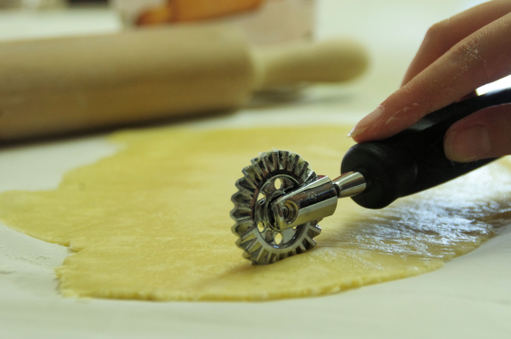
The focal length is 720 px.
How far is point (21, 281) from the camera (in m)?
0.227
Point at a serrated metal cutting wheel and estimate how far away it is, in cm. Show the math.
Position in the image: (258, 201)
Edges: (266, 264), (275, 149)
Size in the image = √((275 - 266)² + (264 - 149)²) = 115 px
Actual size ≈ 3.5 cm
Distance = focal length · actual size / size in the image = 720 · 3.5 / 115 = 21.9 cm
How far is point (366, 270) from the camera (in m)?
0.222
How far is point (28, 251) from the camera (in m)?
0.250
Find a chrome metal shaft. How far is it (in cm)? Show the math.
Position in the image: (313, 199)
Edges: (270, 225), (364, 178)
Size in the image = √((364 - 270)² + (225 - 178)²) = 105 px
Actual size ≈ 3.2 cm
Distance = focal length · actual size / size in the image = 720 · 3.2 / 105 = 21.9 cm
